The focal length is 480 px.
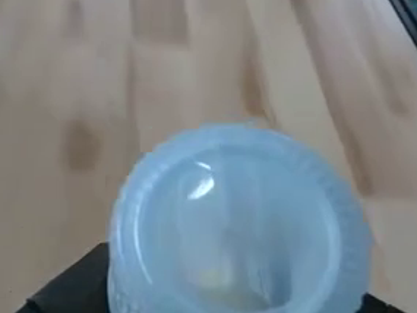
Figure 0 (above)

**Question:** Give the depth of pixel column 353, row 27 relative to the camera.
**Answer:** Roughly 392 mm.

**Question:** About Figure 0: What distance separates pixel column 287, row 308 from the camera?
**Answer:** About 66 mm.

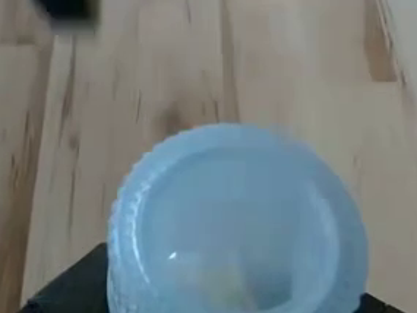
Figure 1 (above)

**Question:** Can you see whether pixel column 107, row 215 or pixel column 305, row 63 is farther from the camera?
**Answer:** That would be pixel column 305, row 63.

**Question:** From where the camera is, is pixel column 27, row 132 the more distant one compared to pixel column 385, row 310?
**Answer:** Yes.

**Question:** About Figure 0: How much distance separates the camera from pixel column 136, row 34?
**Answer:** That's 327 mm.

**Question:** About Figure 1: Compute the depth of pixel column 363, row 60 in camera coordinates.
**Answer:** 258 mm from the camera.

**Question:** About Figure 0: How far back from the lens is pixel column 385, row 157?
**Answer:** The camera is 300 mm from pixel column 385, row 157.

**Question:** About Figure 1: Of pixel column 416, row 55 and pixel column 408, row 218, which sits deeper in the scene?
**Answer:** Pixel column 416, row 55, by depth.

